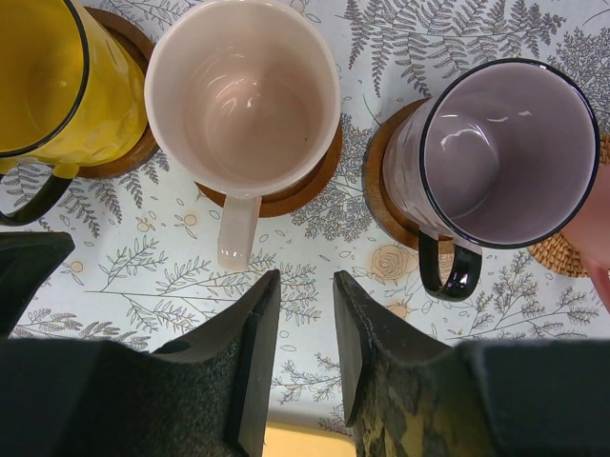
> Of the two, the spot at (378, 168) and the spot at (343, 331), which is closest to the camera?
spot at (343, 331)
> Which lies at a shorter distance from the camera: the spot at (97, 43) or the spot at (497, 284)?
spot at (97, 43)
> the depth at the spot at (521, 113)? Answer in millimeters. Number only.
205
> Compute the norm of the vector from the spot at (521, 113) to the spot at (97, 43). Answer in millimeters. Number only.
220
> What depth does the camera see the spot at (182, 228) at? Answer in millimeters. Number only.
264
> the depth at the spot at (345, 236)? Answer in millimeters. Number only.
270
